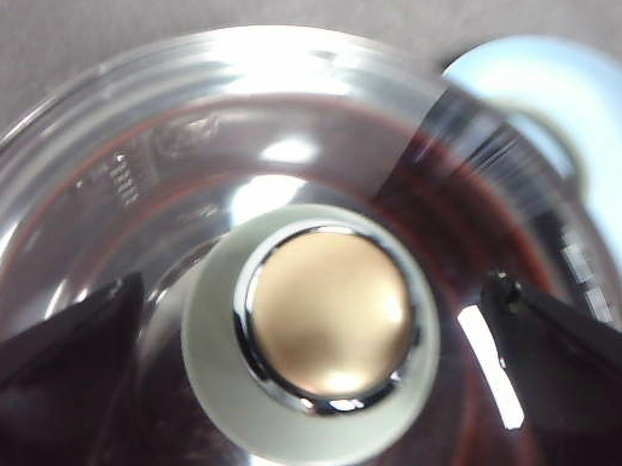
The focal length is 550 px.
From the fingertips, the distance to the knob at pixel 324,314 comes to 9 millimetres.
